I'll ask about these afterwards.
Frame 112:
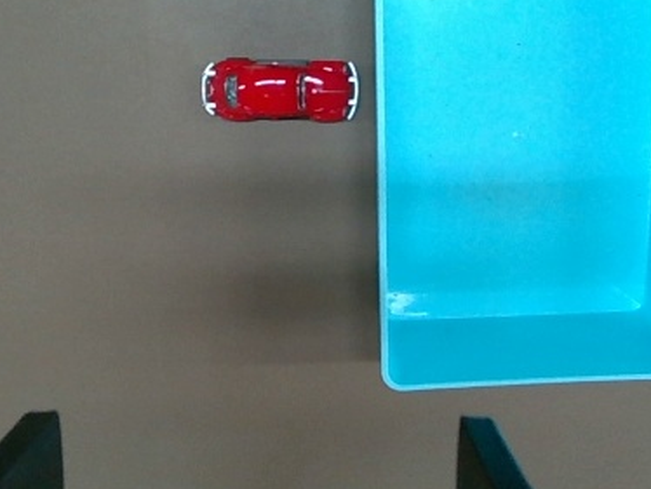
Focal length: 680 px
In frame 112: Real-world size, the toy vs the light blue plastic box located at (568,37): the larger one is the light blue plastic box.
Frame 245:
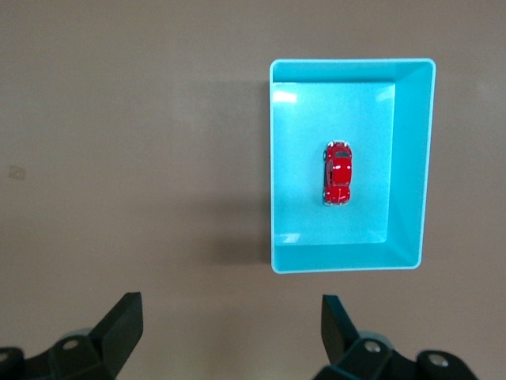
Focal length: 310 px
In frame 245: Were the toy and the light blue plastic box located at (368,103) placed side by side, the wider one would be the light blue plastic box.
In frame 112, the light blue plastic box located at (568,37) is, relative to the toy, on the right.
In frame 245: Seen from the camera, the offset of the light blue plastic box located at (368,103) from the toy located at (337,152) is 6.0 cm right, 9.1 cm up and 2.1 cm forward.
